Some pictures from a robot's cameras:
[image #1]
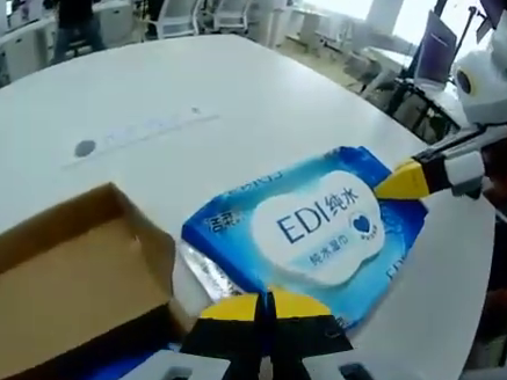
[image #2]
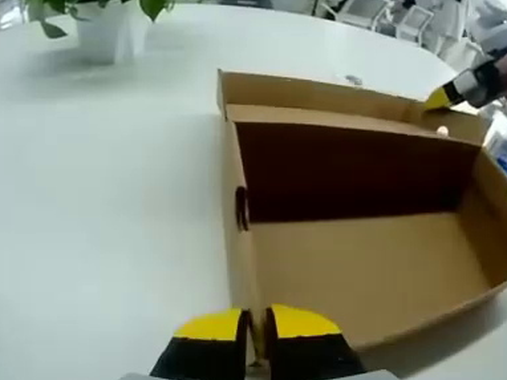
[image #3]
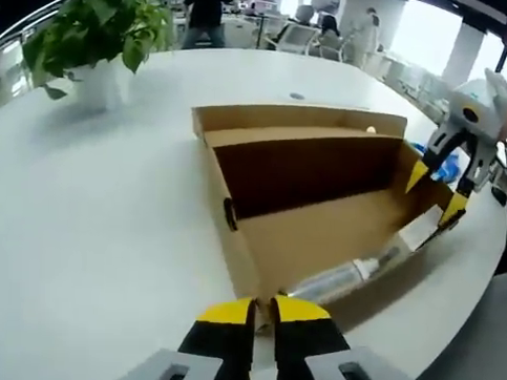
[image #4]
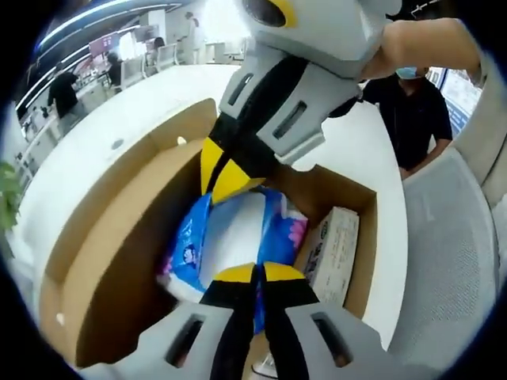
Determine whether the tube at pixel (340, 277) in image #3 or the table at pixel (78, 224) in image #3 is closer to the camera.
The tube

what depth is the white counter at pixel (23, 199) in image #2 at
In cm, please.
21.9 centimetres

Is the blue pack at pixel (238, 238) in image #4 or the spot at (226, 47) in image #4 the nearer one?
The blue pack at pixel (238, 238) in image #4

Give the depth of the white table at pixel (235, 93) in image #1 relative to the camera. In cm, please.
50.6 centimetres

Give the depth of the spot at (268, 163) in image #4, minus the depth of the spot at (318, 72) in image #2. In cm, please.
-40.3 centimetres

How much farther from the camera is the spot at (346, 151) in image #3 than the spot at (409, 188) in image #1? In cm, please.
9.4 centimetres

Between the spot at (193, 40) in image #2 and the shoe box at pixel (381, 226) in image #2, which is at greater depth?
The spot at (193, 40) in image #2

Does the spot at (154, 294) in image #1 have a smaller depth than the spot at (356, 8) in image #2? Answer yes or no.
Yes

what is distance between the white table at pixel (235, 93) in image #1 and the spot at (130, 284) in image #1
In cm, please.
45.4 centimetres

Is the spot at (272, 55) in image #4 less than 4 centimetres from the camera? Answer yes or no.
No

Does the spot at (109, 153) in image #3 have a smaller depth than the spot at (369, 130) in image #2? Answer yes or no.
No

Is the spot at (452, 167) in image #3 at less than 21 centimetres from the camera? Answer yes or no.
No

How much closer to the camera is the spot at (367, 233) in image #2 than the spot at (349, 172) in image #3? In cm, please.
5.0 centimetres

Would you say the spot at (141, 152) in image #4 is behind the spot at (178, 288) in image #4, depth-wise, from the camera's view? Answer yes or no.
Yes

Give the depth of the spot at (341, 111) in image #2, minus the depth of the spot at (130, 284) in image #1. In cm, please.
21.2 centimetres

